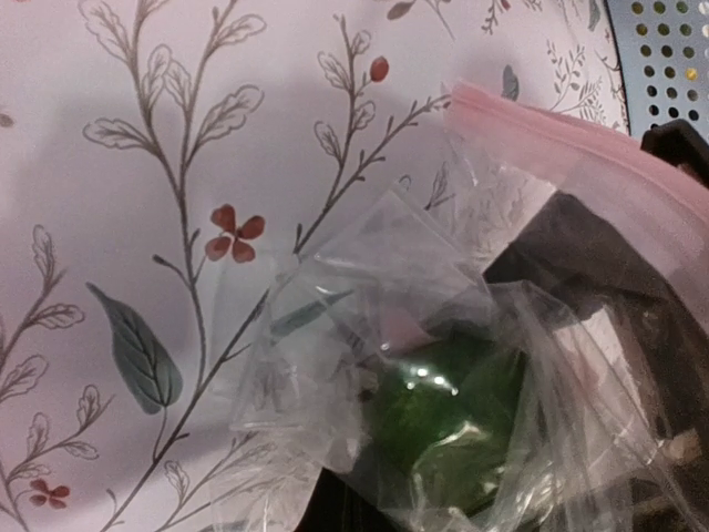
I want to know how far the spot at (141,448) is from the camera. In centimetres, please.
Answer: Approximately 7.8 centimetres.
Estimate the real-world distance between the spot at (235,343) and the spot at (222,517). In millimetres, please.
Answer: Approximately 63 millimetres.
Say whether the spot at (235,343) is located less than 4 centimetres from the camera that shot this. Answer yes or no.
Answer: No.
